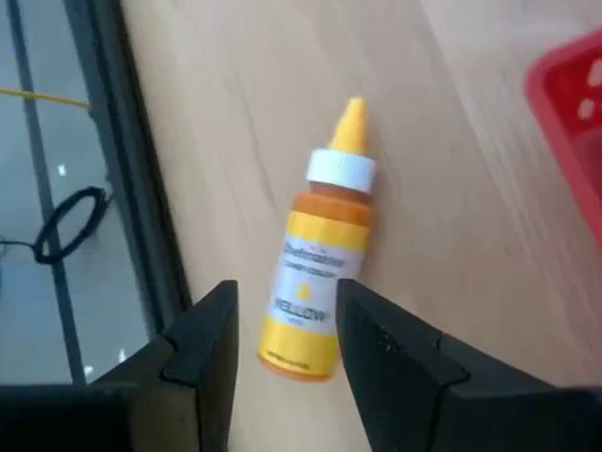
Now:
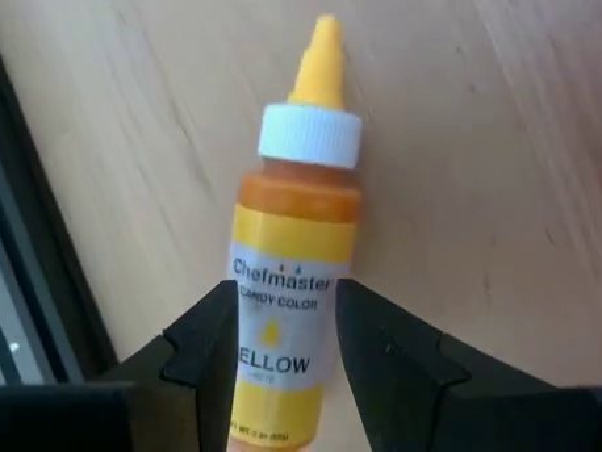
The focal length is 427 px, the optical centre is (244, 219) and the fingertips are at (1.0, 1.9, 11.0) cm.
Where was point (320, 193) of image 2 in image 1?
[344, 205]
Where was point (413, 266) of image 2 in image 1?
[411, 265]
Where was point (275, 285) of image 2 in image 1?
[307, 260]
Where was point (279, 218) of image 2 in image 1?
[315, 218]
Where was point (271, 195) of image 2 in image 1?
[311, 203]
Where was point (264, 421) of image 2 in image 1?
[293, 352]
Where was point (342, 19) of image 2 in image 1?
[368, 101]
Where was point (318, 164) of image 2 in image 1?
[344, 187]
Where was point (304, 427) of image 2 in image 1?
[321, 363]
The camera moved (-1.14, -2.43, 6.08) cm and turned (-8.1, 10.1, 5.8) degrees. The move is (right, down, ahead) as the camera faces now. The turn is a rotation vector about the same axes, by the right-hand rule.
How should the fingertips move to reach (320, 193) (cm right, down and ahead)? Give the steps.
In image 1: (344, 205)
Lens distortion: small
With the camera's turn undone = (344, 205) rotated by (8.1, -10.1, -5.8) degrees = (263, 139)
Disparity in x = 263 - 320 = -57 px
Pixels from centre = 263 - 244 = 19 px
Depth = (focal length * move right - pixels from centre * move ahead) / disparity = (427 * (-1.14) - 19 * 6.08) / (-57) = (-486.78 - 115.52) / (-57) = -602.3 / (-57) = 10.6 cm
Right of the camera = (x - centre x) * depth / focal length = (320 - 244) * 10.6 / 427 = 1.9 cm
Down from the camera = (y - centre y) * depth / focal length = (193 - 219) * 10.6 / 427 = -0.6 cm
Offset = (right, down, depth) - fingertips = (1.9, -0.6, 10.6) - (1.0, 1.9, 11.0) = (0.9, -2.5, -0.4) cm
Between the fingers? no
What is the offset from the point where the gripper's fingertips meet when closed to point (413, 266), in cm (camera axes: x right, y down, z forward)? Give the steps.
In image 1: (411, 265)
Lens distortion: small
With the camera's turn undone = (411, 265) rotated by (8.1, -10.1, -5.8) degrees = (329, 191)
Disparity in x = 329 - 413 = -84 px
Pixels from centre = 329 - 244 = 85 px
Depth = (focal length * move right - pixels from centre * move ahead) / disparity = (427 * (-1.14) - 85 * 6.08) / (-84) = (-486.78 - 516.8) / (-84) = -1003.58 / (-84) = 11.9 cm
Right of the camera = (x - centre x) * depth / focal length = (413 - 244) * 11.9 / 427 = 4.7 cm
Down from the camera = (y - centre y) * depth / focal length = (266 - 219) * 11.9 / 427 = 1.3 cm
Offset = (right, down, depth) - fingertips = (4.7, 1.3, 11.9) - (1.0, 1.9, 11.0) = (3.7, -0.6, 0.9) cm
Between the fingers? maybe
